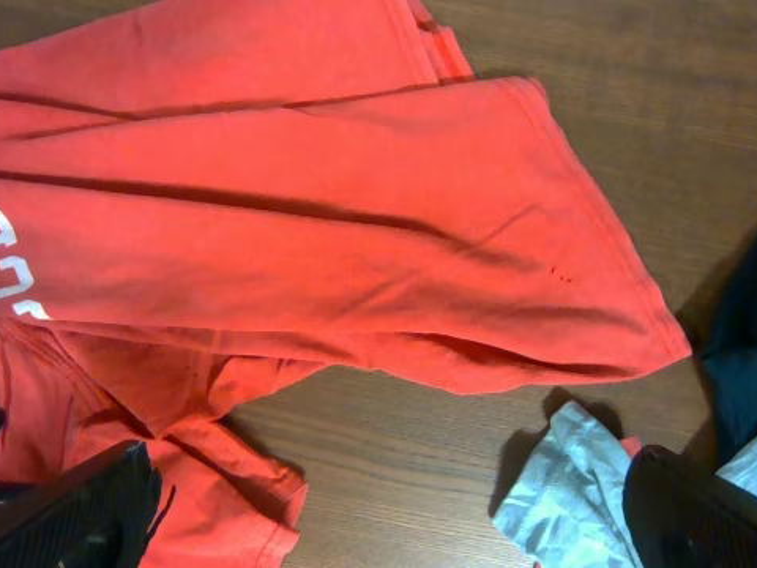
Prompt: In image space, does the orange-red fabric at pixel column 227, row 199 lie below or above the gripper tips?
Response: above

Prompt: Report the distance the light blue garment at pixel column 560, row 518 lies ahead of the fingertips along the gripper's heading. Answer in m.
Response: ~0.158 m

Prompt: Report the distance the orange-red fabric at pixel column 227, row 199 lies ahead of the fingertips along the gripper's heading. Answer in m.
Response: ~0.272 m

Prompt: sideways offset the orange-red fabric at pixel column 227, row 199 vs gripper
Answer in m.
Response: 0.114 m left

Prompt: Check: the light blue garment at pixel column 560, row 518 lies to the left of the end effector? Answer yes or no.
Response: no

